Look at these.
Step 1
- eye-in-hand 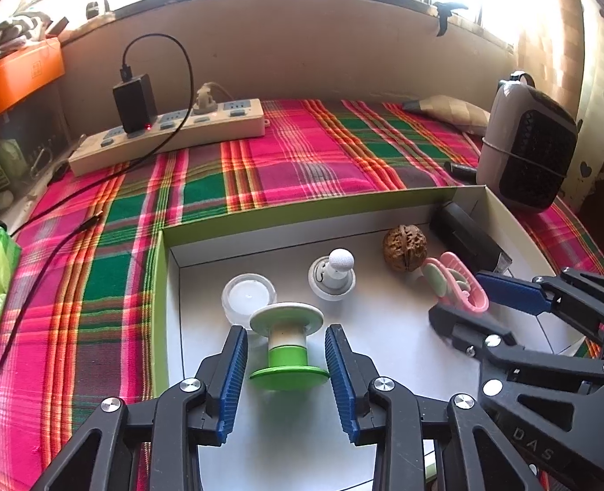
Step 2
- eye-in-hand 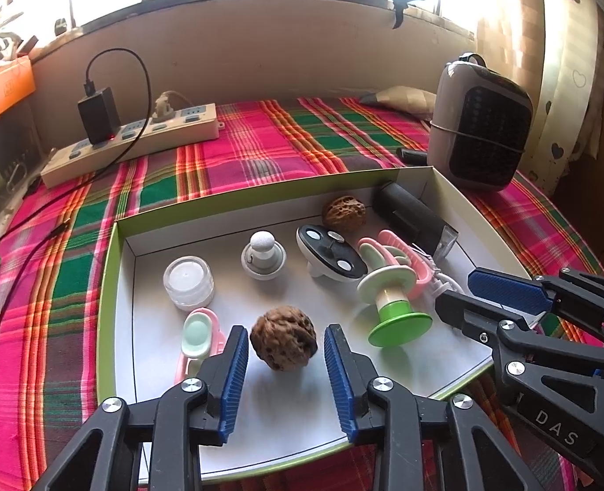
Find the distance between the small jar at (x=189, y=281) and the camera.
0.132 m.
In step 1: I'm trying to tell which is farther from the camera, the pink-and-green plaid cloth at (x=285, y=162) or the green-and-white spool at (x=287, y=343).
The pink-and-green plaid cloth.
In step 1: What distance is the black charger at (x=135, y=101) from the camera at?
0.233 m.
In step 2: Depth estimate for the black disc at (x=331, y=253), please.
0.150 m.
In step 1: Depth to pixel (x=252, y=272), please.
0.157 m.
